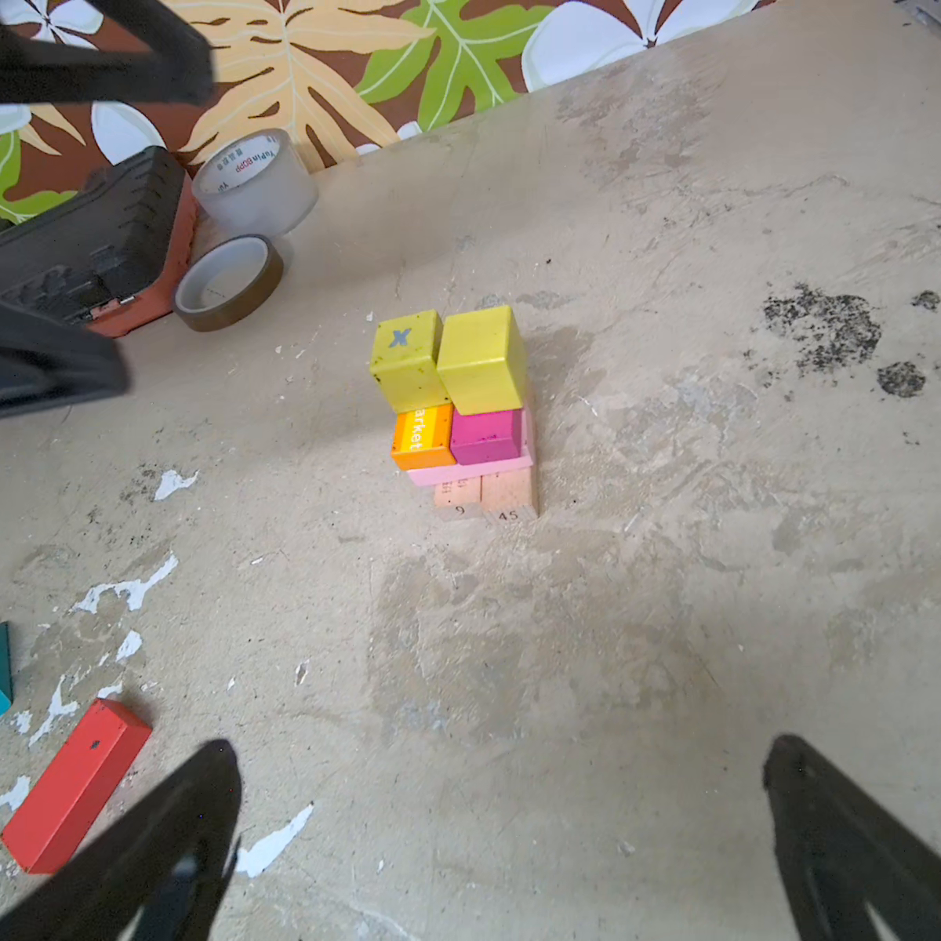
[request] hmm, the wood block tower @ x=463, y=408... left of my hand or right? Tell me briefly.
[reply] That's left.
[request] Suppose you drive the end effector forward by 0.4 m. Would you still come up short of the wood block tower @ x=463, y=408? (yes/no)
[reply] No
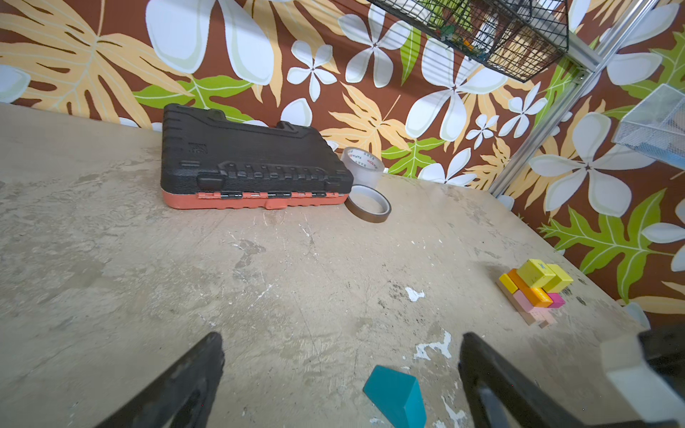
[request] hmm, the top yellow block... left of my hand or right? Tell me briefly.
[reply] That's right.
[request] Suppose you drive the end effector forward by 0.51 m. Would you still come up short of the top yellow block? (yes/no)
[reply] No
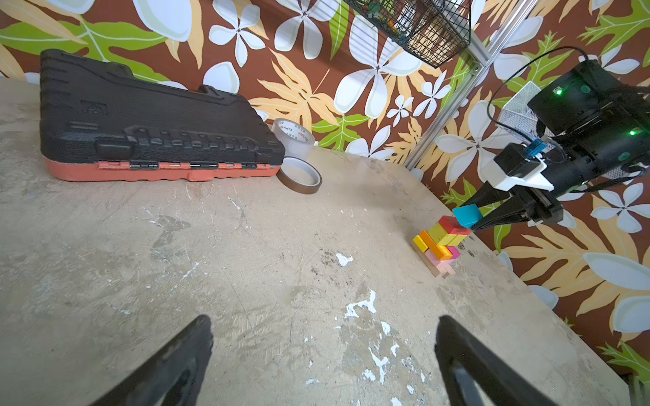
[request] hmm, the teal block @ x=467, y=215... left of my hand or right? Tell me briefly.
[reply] That's right.
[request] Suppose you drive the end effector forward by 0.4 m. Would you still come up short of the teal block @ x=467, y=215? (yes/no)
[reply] No
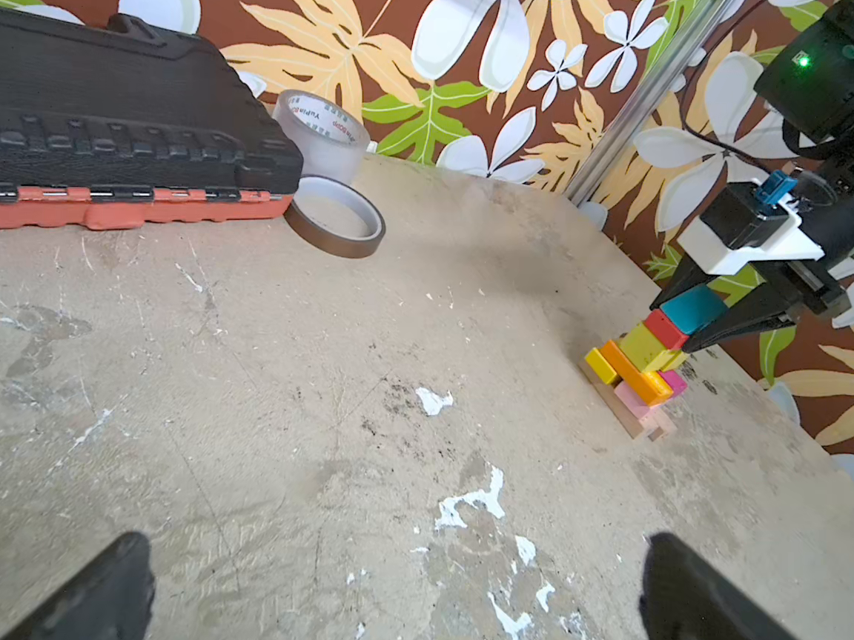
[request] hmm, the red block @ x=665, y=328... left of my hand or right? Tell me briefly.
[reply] That's right.
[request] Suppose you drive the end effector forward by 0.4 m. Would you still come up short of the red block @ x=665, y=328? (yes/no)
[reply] No
